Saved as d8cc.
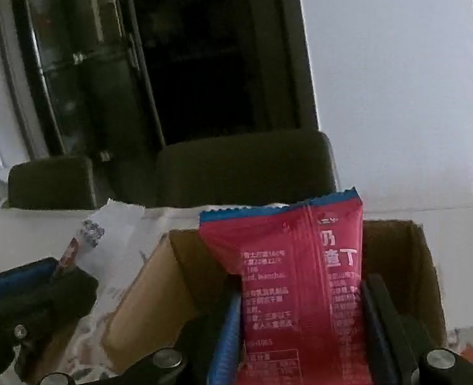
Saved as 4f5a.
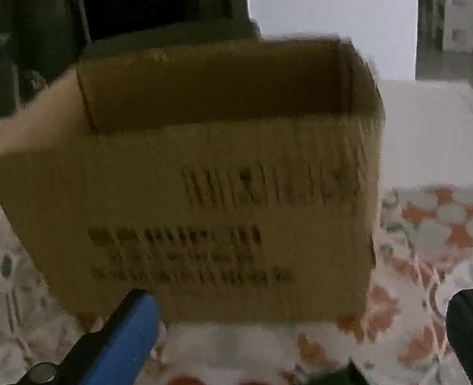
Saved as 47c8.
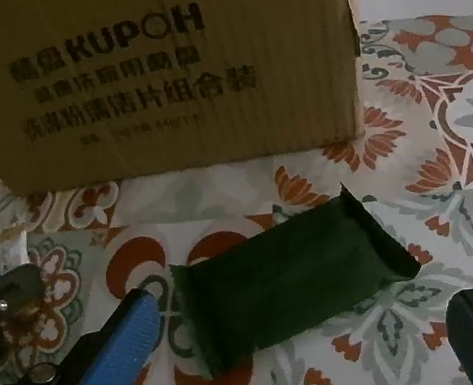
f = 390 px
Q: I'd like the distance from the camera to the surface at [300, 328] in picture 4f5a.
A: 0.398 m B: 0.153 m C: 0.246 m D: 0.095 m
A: C: 0.246 m
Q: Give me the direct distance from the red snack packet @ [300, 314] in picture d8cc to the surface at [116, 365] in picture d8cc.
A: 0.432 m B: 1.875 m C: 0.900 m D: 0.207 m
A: D: 0.207 m
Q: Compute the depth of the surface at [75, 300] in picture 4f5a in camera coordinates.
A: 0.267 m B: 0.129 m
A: A: 0.267 m
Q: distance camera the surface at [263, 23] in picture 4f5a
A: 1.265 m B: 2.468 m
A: A: 1.265 m
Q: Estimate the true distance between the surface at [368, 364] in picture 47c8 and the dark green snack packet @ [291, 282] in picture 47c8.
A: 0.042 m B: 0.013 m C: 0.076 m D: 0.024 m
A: A: 0.042 m
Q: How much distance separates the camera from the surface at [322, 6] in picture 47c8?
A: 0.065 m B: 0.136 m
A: B: 0.136 m
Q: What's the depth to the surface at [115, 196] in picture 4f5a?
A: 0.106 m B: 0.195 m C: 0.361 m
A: B: 0.195 m
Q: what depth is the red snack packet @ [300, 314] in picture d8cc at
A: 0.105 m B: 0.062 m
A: A: 0.105 m
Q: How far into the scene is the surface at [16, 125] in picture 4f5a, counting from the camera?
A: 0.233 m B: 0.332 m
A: A: 0.233 m
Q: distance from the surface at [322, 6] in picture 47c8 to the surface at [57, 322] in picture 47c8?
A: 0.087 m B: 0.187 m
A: B: 0.187 m
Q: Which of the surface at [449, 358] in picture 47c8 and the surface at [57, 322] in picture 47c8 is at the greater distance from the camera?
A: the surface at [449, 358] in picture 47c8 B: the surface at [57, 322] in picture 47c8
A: B: the surface at [57, 322] in picture 47c8
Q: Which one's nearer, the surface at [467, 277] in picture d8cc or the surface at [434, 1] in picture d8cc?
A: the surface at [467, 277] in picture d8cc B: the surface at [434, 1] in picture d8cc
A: A: the surface at [467, 277] in picture d8cc
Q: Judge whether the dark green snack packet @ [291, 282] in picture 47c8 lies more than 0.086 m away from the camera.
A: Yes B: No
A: A: Yes
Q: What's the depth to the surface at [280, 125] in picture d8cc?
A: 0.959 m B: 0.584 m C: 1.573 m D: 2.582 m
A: C: 1.573 m
